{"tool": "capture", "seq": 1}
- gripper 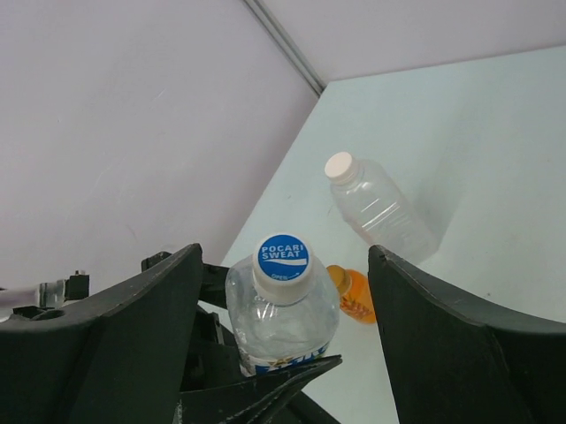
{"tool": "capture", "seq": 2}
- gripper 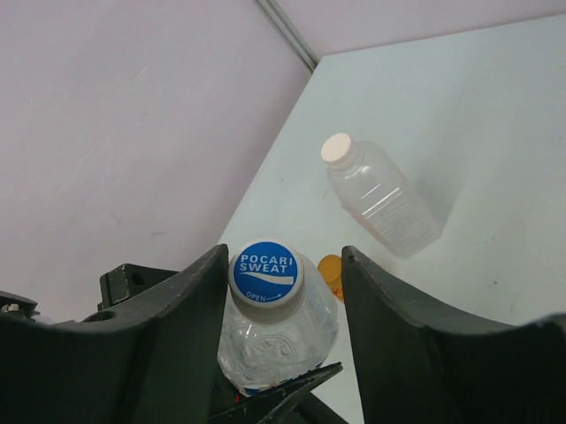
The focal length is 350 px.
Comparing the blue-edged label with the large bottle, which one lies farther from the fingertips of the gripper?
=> the large bottle
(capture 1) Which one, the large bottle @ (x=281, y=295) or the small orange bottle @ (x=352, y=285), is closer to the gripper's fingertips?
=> the large bottle
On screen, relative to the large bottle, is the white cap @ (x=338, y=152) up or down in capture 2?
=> up
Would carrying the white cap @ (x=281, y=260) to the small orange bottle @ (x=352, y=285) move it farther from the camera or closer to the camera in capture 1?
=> farther
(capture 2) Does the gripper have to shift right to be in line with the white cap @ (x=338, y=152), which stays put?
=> yes
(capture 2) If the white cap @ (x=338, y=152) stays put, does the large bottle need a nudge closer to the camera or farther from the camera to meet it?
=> farther
